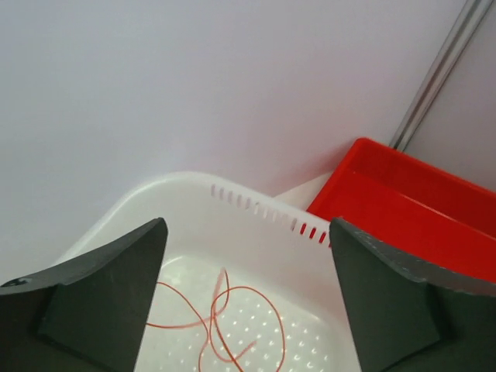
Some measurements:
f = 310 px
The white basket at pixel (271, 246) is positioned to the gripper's right.
